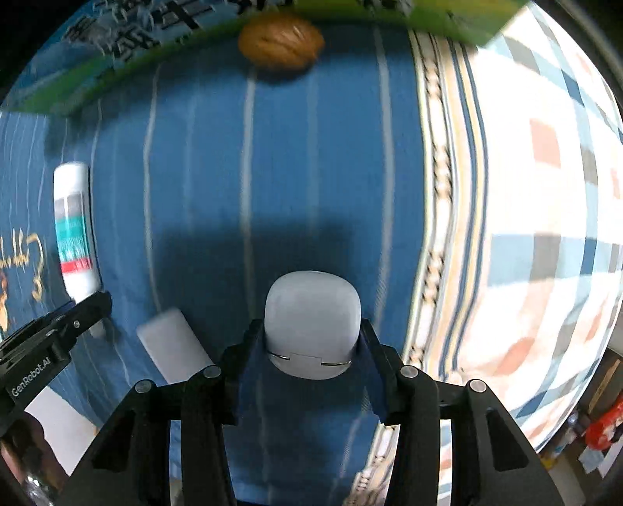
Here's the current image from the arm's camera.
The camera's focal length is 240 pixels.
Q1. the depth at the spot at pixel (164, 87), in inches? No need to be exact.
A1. 3 in

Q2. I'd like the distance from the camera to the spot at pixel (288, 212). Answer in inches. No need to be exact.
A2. 4 in

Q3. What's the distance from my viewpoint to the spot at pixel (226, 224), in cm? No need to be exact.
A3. 9 cm

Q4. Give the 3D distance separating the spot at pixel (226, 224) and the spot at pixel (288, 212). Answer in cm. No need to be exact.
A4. 3 cm

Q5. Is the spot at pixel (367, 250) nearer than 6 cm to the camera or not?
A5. No

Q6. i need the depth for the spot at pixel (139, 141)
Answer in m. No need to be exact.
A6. 0.08 m

